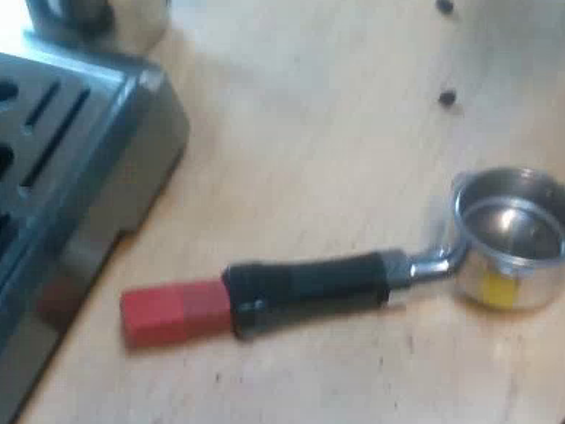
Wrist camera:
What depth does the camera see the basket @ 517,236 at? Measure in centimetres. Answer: 41.3 cm.
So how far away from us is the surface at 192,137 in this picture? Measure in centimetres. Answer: 48.0 cm.
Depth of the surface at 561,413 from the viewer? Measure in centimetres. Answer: 37.6 cm.
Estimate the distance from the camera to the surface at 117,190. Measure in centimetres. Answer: 40.3 cm.
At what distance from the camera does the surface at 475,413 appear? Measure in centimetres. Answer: 37.6 cm.
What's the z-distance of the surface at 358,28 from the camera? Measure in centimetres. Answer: 53.4 cm.
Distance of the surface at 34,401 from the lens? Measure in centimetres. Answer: 37.8 cm.
